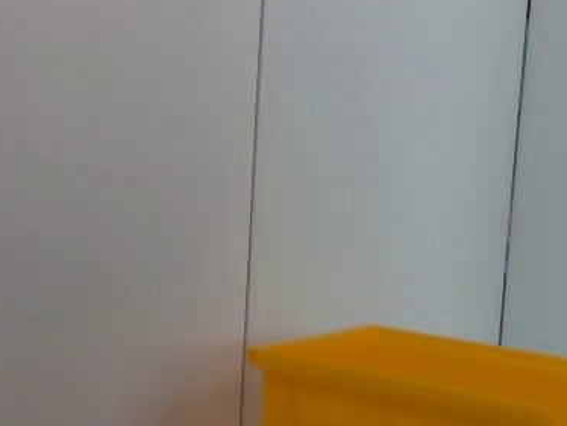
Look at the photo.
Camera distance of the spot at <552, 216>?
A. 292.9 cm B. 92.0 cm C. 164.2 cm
B
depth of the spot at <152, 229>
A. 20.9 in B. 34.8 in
A
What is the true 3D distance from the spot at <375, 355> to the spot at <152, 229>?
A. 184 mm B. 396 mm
A
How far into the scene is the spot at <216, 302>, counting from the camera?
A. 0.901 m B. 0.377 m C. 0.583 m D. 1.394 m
C
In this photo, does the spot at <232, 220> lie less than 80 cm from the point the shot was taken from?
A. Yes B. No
A
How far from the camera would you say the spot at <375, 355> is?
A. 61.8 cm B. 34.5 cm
A
